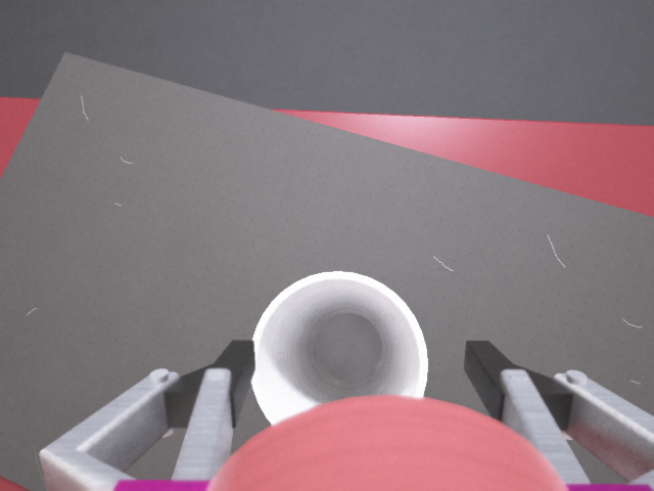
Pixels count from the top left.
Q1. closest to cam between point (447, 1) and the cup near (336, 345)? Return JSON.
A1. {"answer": "cup near (336, 345)"}

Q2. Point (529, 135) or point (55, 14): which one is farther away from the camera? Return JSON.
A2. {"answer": "point (55, 14)"}

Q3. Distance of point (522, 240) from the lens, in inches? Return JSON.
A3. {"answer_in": 10.8}

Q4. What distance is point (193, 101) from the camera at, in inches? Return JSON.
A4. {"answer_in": 12.7}

